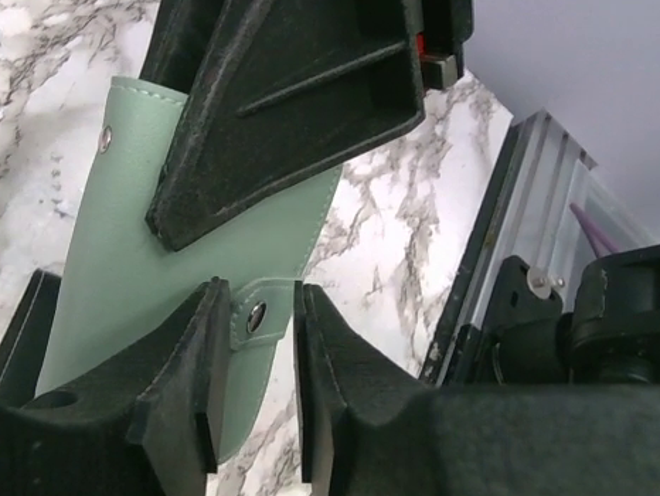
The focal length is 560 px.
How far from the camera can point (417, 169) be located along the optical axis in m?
0.47

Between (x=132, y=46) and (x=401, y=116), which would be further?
(x=132, y=46)

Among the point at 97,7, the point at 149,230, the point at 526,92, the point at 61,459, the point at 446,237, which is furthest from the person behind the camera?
the point at 526,92

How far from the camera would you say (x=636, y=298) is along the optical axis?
341 mm

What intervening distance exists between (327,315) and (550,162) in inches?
21.58

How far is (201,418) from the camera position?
0.11 m

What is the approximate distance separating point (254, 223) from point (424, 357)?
28.3cm

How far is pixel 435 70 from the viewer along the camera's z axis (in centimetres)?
15.8

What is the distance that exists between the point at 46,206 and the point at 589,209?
53.9cm

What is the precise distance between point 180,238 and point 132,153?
0.076 feet

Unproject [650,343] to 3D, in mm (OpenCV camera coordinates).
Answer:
(177, 53, 322)

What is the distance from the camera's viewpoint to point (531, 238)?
533mm

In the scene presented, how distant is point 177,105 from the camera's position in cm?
12.9

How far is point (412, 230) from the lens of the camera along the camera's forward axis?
1.467ft

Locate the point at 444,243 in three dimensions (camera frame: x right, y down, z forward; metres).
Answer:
(0.093, -0.004, 0.464)

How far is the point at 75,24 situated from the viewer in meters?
0.33

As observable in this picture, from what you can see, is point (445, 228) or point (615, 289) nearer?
point (615, 289)

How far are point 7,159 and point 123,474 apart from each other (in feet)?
0.92

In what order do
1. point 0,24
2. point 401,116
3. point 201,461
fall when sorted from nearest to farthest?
point 201,461 < point 401,116 < point 0,24

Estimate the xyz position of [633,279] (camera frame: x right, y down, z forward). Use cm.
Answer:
(18.4, 1.9, 35.1)

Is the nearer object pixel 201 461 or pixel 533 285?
pixel 201 461

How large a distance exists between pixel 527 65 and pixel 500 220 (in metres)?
0.18

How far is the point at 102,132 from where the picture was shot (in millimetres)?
129
